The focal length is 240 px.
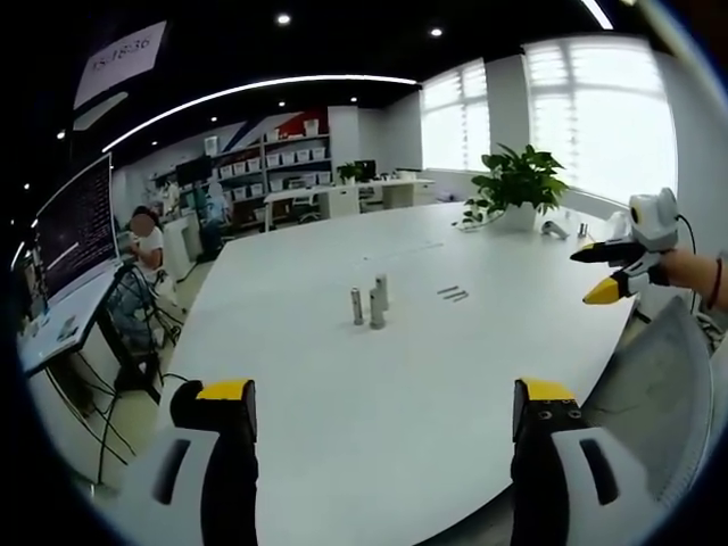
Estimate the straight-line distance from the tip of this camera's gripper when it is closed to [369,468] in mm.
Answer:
144

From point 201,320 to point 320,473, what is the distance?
421 mm

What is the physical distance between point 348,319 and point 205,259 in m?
3.97

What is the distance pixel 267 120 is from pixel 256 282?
5.67 m

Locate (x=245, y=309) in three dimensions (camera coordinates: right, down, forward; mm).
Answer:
(-288, 70, 449)

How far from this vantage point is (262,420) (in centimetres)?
22.6

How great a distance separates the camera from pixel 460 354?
1.045 ft

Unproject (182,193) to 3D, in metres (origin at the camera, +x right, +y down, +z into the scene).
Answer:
(-3.541, -1.486, 3.001)

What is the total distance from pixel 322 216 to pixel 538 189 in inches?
130.66

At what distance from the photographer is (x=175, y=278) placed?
8.044 feet

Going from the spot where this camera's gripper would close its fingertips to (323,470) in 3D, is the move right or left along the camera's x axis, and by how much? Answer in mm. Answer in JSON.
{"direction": "left", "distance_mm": 60}

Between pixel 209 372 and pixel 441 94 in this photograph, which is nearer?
pixel 209 372

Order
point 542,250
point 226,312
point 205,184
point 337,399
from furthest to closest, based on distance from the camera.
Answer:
point 205,184
point 542,250
point 226,312
point 337,399

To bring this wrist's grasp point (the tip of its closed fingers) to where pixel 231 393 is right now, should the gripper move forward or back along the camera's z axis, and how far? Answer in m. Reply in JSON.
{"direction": "back", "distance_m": 0.033}

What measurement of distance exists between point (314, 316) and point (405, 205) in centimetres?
346.7

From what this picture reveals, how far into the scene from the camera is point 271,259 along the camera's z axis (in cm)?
70.7

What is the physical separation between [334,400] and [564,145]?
282.6 centimetres

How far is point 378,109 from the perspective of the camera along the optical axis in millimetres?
4981

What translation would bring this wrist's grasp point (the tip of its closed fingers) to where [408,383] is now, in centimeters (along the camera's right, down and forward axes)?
(3.2, 7.6, 16.5)

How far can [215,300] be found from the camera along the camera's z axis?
0.48 meters

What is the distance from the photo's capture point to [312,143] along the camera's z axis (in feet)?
15.15

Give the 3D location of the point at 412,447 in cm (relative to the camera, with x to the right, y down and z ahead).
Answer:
(3.2, 17.4, 19.9)

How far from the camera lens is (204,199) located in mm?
2990

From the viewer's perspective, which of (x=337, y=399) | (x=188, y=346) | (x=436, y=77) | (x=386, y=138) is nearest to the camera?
(x=337, y=399)

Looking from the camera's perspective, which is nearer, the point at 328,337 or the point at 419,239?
the point at 328,337

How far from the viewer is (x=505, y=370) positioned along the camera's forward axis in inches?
10.94

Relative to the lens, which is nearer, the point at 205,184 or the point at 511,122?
the point at 511,122
